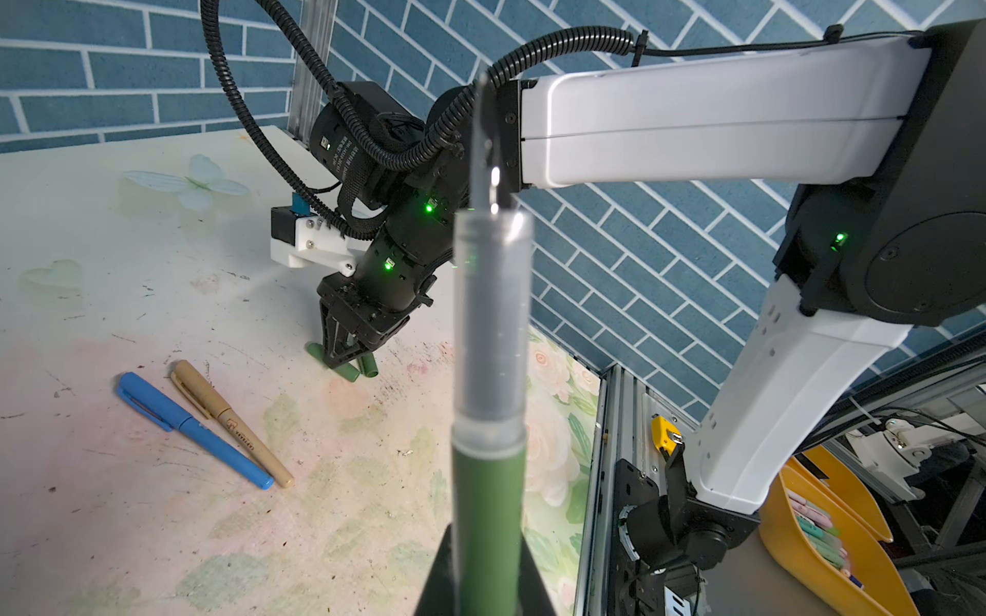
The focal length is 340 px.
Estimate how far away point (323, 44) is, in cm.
54.3
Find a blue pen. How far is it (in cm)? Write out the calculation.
Position in the image: (135, 390)
Endpoints: (119, 379), (268, 488)
Apparent size = √((268 − 119)² + (488 − 379)²) = 185 px
Physical size ≈ 13.6 cm
Depth = focal length × physical size / apparent size = 340 × 13.6 / 185 = 25.0 cm
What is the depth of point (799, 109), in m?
0.166
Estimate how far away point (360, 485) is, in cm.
31.3
